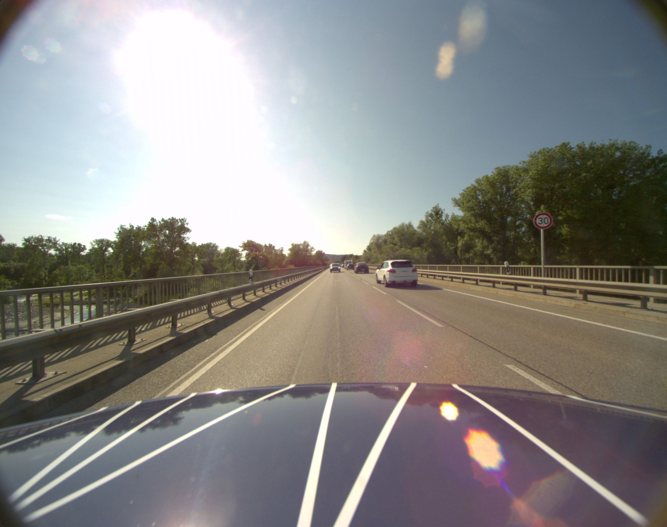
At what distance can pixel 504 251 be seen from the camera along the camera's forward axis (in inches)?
2622

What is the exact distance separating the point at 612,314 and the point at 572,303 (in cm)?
159

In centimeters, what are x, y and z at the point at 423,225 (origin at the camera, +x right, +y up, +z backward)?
(2437, 1132, -6444)

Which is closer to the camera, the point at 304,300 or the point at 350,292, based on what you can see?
the point at 304,300

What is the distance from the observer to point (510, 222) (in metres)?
72.3

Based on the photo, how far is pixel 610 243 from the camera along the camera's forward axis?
163 feet

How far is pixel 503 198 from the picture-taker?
212 ft

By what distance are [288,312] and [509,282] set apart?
8899mm

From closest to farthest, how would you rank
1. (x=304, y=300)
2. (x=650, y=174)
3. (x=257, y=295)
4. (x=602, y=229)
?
1. (x=304, y=300)
2. (x=257, y=295)
3. (x=650, y=174)
4. (x=602, y=229)

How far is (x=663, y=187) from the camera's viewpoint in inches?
1856

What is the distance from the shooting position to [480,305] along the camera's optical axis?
8518mm

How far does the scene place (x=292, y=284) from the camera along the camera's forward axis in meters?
18.1

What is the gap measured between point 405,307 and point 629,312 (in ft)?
18.5

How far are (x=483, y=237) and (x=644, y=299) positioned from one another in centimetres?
7944

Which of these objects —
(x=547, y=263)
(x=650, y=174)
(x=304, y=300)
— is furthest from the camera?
(x=547, y=263)

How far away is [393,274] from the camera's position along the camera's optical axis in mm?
13223

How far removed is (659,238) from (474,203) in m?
33.5

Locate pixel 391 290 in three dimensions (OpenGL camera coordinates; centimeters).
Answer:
(327, -144, -1367)

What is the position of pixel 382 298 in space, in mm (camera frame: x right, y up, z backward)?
(2223, -1508, -10834)

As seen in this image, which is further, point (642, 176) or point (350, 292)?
point (642, 176)

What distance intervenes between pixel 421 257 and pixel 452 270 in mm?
33085

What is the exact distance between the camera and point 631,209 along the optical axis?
46636 mm

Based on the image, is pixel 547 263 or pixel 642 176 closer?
pixel 642 176
